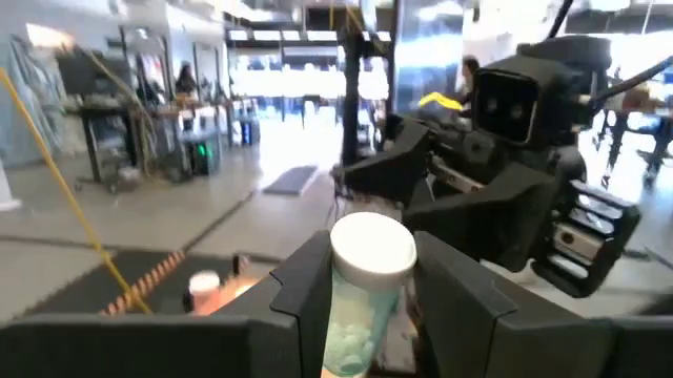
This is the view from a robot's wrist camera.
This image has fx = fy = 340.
Any idea how far point (158, 89) is from the teal bottle seen at (363, 285) (centimeters)? No need to be exact. Tell me briefly.

About 508cm.

What is the direct line distance between point (359, 102) and point (64, 56) (centimeters)? No need to be exact. Answer in a sentence.

I'd say 391cm.

Can you tell me whether point (359, 102) or the teal bottle seen at (363, 285) is closer to the camera? Answer in a sentence.

The teal bottle seen at (363, 285) is nearer.

Point (64, 56) further away than point (184, 232)? Reply YES or NO.

YES

